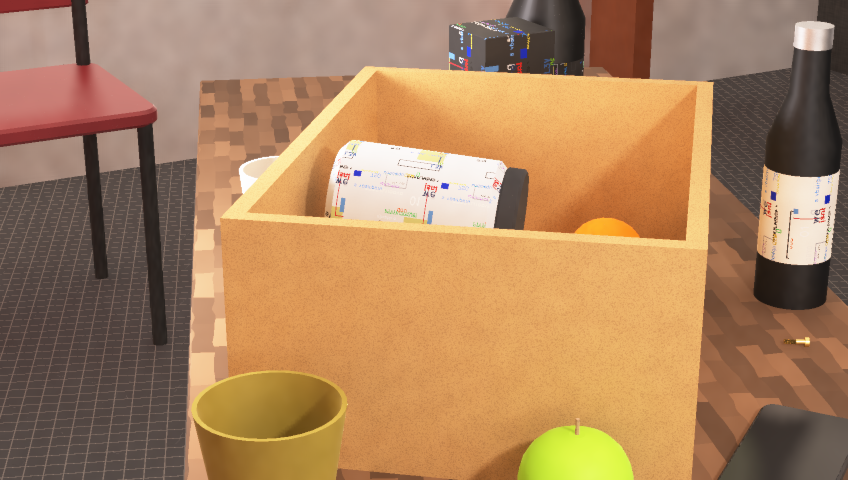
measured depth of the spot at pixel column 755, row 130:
4110 mm
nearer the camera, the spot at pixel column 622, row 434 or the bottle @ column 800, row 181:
the spot at pixel column 622, row 434
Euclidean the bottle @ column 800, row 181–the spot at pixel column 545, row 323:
365 mm
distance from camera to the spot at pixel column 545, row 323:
897 mm
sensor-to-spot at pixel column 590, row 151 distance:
1256 mm
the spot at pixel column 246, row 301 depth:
931 mm
